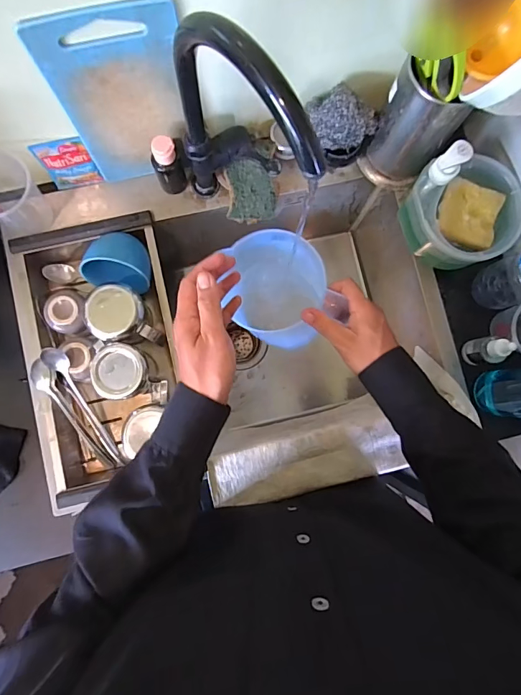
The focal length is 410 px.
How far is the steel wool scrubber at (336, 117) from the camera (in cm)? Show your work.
Edges: (326, 91), (357, 147)
Actual size ≈ 8.5 cm
Apparent size = sqrt((357 - 326)^2 + (147 - 91)^2) = 64 px
Depth = focal length * actual size / apparent size = 410 * 8.5 / 64 = 54.5 cm
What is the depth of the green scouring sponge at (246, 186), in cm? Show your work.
Edges: (249, 157), (249, 223)
Actual size ≈ 9.6 cm
Apparent size = 223 - 157 = 66 px
Depth = focal length * actual size / apparent size = 410 * 9.6 / 66 = 59.6 cm
